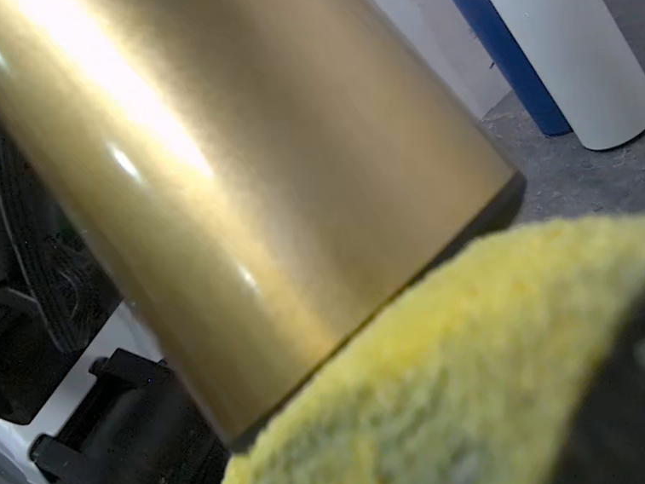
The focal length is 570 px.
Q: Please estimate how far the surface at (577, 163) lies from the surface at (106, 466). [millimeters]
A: distance from the surface at (577, 163) to the surface at (106, 466) is roughly 379 millimeters
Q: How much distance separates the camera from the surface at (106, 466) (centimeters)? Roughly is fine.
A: From the viewpoint of this photo, the surface at (106, 466) is 33 centimeters away.
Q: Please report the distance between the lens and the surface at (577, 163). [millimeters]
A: Measured from the camera, the surface at (577, 163) is 449 millimeters away.
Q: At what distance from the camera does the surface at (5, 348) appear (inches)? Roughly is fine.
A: The estimated depth of the surface at (5, 348) from the camera is 10 inches.
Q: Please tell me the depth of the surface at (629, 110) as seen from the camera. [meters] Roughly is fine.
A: The z-distance from the camera to the surface at (629, 110) is 0.40 meters.
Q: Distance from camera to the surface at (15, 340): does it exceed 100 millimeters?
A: Yep
